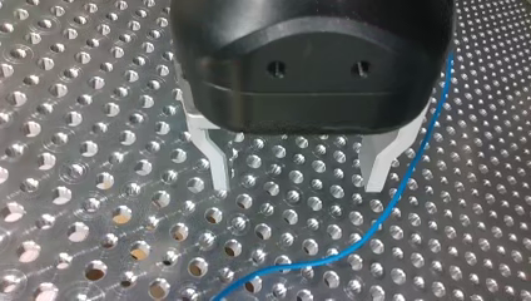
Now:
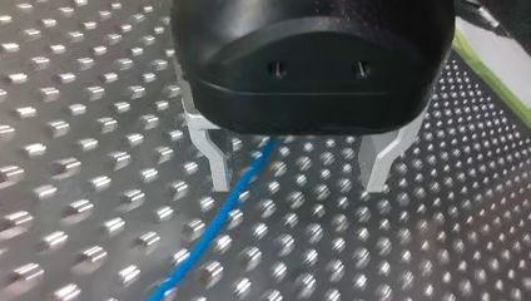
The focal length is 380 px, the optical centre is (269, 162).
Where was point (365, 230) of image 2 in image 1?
[471, 103]
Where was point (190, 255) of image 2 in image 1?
hidden
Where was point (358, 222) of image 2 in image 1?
[467, 99]
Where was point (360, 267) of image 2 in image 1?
[473, 122]
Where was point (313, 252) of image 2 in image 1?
[448, 115]
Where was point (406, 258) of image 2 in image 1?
[496, 118]
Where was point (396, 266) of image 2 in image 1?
[491, 122]
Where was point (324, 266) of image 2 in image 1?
[456, 121]
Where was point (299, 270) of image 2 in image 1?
[445, 123]
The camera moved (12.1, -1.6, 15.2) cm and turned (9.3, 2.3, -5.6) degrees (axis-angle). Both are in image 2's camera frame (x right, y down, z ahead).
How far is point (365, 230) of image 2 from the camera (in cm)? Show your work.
Match in image 1: (471, 103)
Lens distortion: small
With the camera's turn undone = (471, 103) rotated by (-9.3, -2.3, 5.6) degrees = (452, 184)
Shift in x = 452 - 365 = 87 px
Pixels from centre = 452 - 269 = 183 px
Depth = (focal length * move right - pixels from centre * move ahead) / shift = (380 * 12.1 - 183 * 15.2) / 87 = (4598 - 2781.6) / 87 = 1816.4 / 87 = 20.9 cm
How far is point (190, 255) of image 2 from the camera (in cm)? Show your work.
Match in image 1: hidden, so can't triangulate
Depth by eye ≈ 15.5 cm
